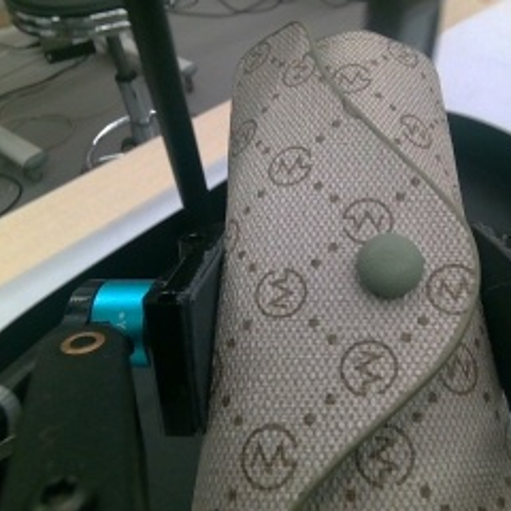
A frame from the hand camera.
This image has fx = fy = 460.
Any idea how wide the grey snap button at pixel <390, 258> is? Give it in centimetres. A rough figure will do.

Around 1 cm.

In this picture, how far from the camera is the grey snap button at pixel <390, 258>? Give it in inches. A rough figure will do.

Around 3 in.

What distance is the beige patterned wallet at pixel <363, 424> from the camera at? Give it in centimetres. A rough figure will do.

Around 7 cm.

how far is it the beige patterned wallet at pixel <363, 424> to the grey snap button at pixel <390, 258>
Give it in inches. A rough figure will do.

Around 1 in.

